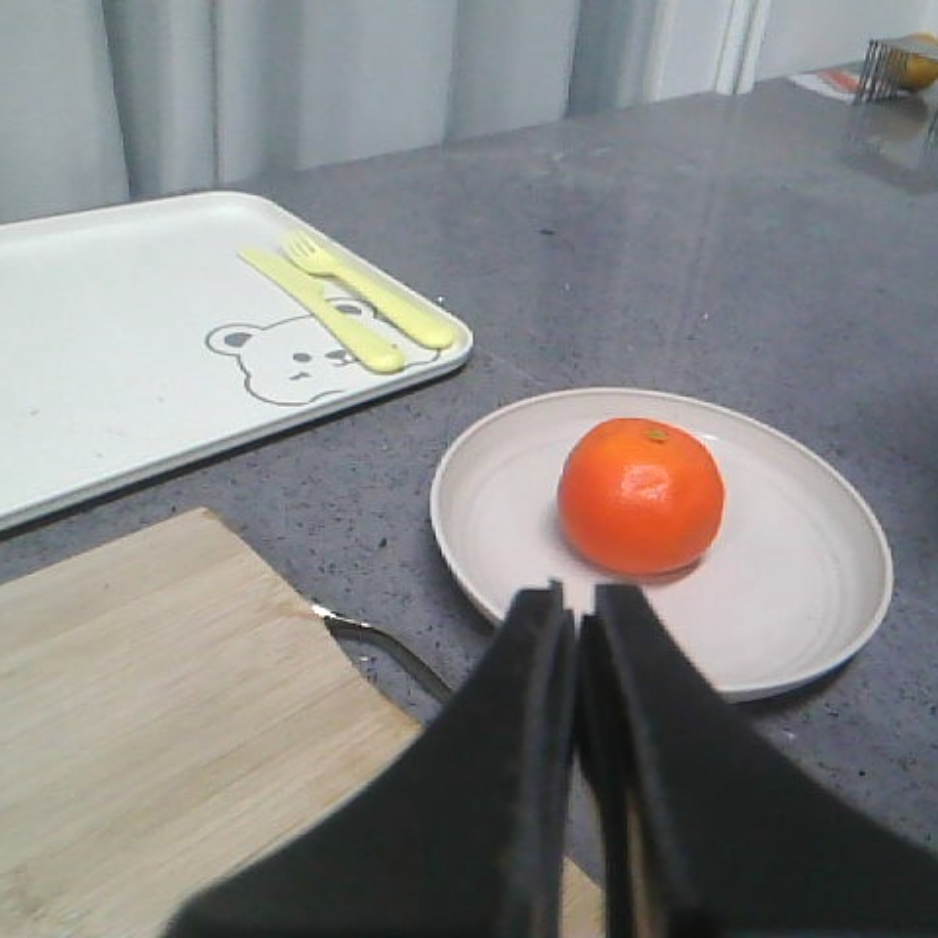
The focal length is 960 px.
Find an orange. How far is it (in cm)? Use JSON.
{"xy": [641, 493], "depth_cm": 39.1}
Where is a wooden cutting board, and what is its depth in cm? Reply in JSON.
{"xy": [159, 714], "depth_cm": 31.0}
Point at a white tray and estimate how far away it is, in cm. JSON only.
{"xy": [120, 350], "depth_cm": 50.7}
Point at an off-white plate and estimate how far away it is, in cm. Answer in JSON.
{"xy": [790, 591], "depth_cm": 42.3}
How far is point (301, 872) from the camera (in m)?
0.06
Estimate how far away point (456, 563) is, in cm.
37.3
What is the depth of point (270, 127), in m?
0.76
